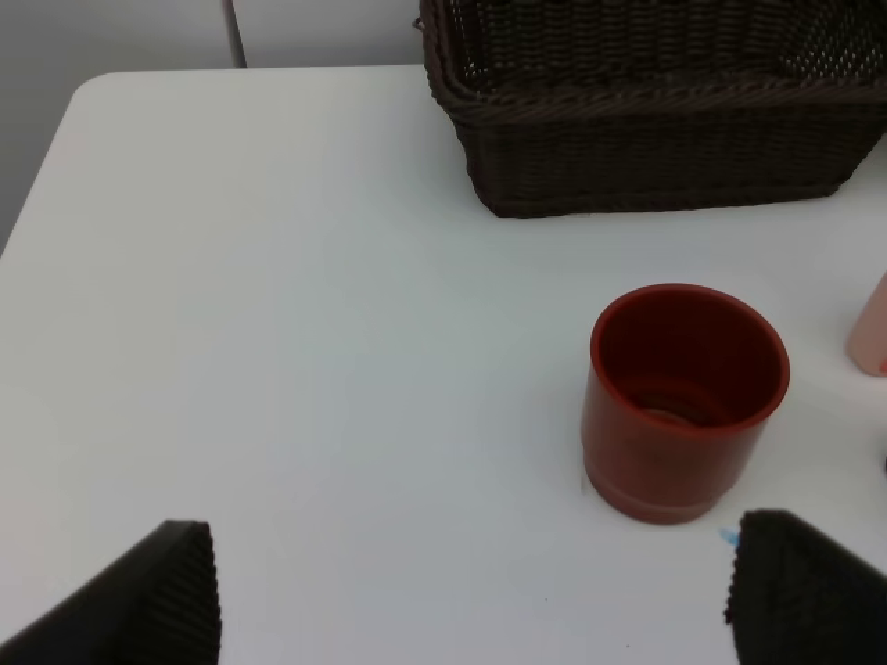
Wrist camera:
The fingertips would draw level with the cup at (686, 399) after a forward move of 29.2 centimetres.
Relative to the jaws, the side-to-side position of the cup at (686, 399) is 12.2 centimetres right.
